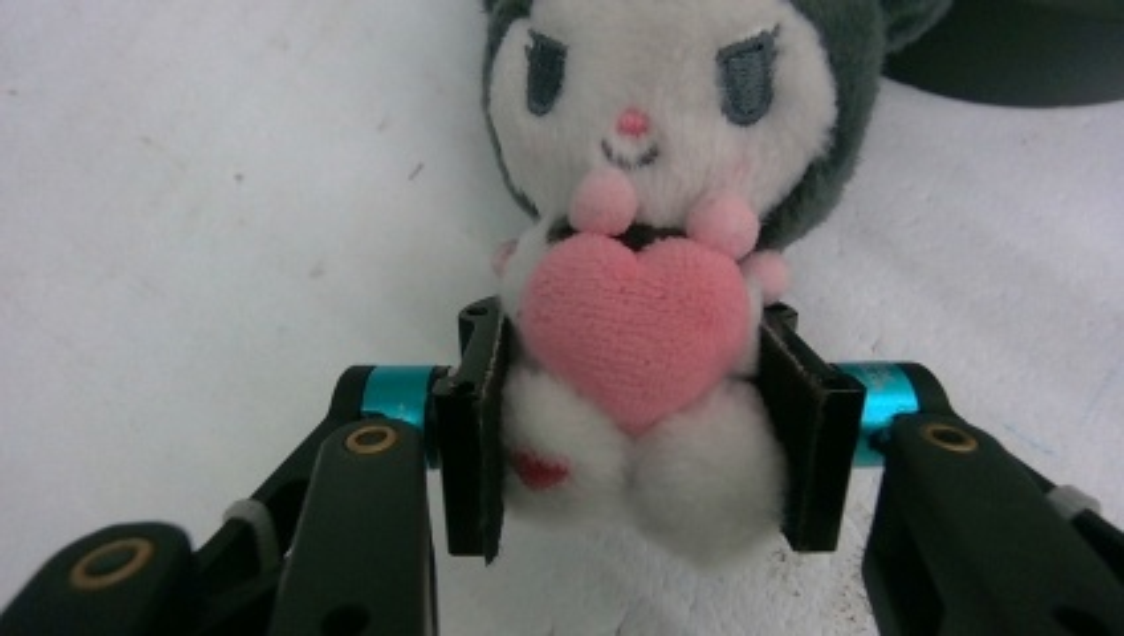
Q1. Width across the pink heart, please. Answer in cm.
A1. 3.0

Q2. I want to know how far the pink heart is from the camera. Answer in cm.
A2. 7.7

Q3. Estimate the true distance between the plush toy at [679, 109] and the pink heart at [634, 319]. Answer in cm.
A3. 2.9

